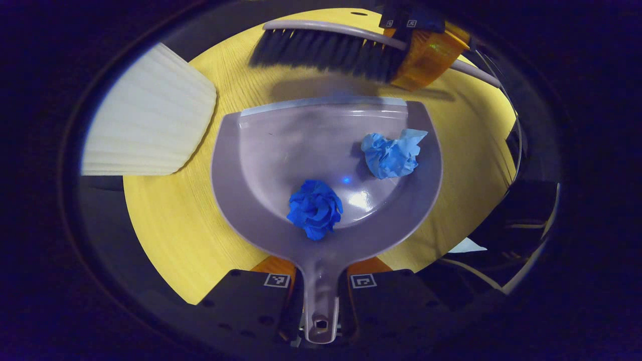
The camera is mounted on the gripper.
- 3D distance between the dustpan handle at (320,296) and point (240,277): 0.058 m
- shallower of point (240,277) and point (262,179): Point (240,277)
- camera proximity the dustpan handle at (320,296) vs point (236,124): The dustpan handle at (320,296)
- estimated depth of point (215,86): 0.173 m
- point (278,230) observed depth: 0.132 m
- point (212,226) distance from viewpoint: 0.164 m
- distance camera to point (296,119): 0.149 m
